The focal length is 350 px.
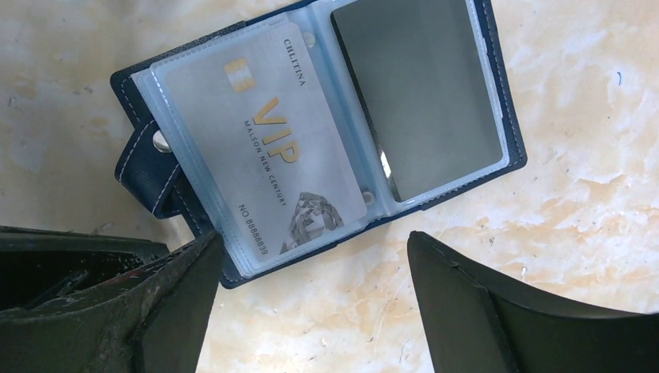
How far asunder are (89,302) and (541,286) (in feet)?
0.71

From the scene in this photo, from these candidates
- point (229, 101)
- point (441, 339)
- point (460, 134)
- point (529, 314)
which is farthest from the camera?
point (460, 134)

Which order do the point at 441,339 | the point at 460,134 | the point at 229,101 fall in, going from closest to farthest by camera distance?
1. the point at 441,339
2. the point at 229,101
3. the point at 460,134

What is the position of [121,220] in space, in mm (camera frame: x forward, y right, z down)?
(152, -92, 15)

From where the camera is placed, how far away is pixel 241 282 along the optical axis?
6.43 inches

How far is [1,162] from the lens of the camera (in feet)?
0.45

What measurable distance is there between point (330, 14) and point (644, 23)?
6.03 inches

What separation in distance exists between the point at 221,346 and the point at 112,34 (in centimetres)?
15.1

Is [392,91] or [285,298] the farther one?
[285,298]

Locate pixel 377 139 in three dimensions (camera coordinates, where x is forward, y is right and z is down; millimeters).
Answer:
(151, 21, -20)

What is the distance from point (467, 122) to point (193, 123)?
0.12 m

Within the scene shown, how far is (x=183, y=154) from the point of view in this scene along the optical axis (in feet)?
0.45

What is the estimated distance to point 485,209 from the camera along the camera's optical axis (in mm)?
179

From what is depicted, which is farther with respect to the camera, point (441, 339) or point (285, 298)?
point (285, 298)

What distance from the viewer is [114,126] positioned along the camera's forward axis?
0.464ft

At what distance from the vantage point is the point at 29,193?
0.469 feet

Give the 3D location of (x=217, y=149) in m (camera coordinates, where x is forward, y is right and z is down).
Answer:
(0.140, -0.046, -0.015)

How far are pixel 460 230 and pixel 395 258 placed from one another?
3.7cm

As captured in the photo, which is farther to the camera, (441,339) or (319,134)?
(319,134)

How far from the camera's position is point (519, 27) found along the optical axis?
0.16 m

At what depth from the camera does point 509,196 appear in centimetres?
17.9

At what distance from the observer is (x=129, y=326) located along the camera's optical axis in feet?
0.25

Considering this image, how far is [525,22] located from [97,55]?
0.18m
